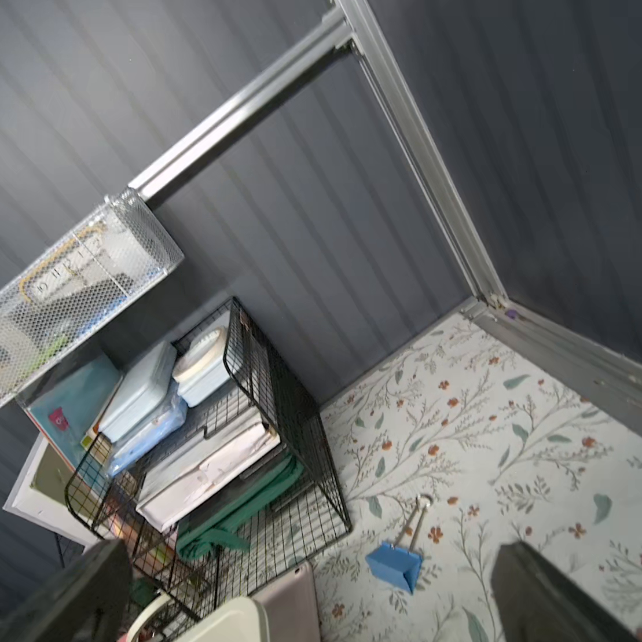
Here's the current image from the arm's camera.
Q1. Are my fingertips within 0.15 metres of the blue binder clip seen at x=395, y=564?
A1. no

